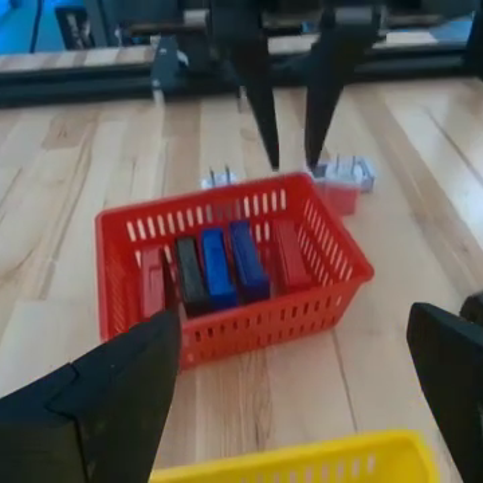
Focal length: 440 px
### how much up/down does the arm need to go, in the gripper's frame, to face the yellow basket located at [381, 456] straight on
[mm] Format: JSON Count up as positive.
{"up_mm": -91}

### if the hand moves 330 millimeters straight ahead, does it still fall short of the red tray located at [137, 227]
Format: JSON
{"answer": false}

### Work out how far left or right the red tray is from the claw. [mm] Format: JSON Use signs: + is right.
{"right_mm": -96}

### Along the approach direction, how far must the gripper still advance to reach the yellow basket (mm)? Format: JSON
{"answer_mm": 45}

